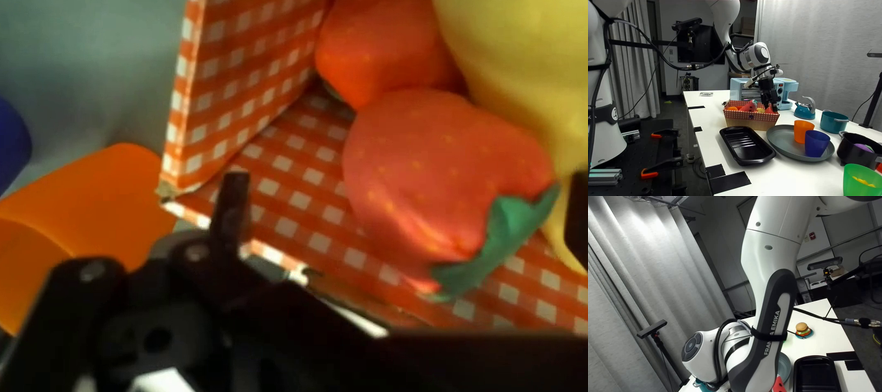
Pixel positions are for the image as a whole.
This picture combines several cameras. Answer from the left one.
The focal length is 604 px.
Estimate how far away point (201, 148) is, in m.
0.171
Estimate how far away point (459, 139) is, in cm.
14.3
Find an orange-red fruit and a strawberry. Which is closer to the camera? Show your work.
Orange-red fruit: at (382, 33), depth ≈ 17.1 cm
Strawberry: at (439, 181), depth ≈ 14.0 cm
Compare the depths: 14.0 < 17.1
Closer: strawberry
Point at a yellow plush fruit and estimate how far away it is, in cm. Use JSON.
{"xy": [551, 0], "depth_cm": 12.6}
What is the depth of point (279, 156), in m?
0.193
